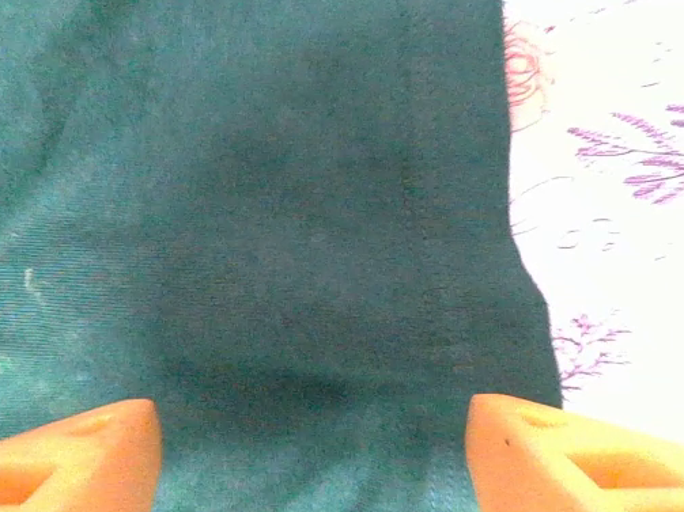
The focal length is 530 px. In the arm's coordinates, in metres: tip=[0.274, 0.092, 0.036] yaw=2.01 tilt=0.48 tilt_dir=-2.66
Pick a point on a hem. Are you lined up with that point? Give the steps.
Hem: at (439, 302)
Spot straight below the gripper: (315, 385)
Gap right in the image ≈ 0.028 m
Gap up in the image ≈ 0.018 m
Image right, in the arm's axes = (cos(yaw), sin(yaw)) = (cos(2.01), sin(2.01)) = (-0.425, 0.905)
Image up, in the arm's axes = (-sin(yaw), cos(yaw)) = (-0.905, -0.425)
Move = gap right × image right + gap up × image up = 0.028 × (-0.425, 0.905) + 0.018 × (-0.905, -0.425) = (-0.028, 0.018) m
Target = tip + move = (0.274, 0.092) + (-0.028, 0.018) = (0.246, 0.110) m
Length of the move = √((-0.028)² + 0.018²) = 0.033 m
Lined up (within 0.02 m)? 0.033 ≥ 0.02, so no
